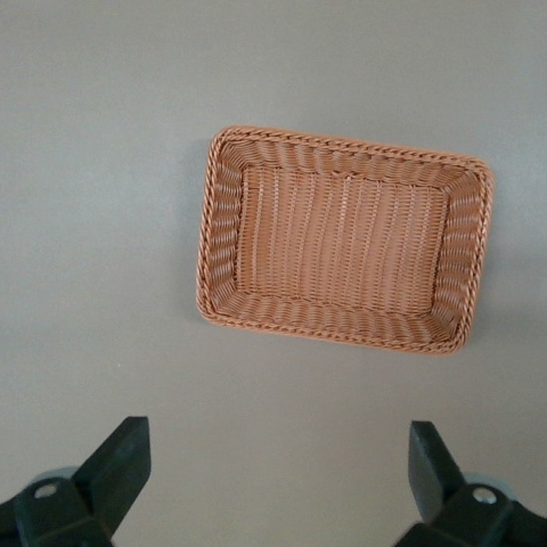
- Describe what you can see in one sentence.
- An empty rectangular woven basket sits on a plain grey surface, with two black gripper fingers visible at the bottom corners.
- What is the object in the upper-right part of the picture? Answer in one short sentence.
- It is an empty brown woven basket.
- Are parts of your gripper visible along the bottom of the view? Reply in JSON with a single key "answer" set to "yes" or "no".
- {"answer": "yes"}
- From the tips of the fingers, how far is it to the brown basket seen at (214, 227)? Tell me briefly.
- The fingertips are 41.7 cm from the brown basket seen at (214, 227).
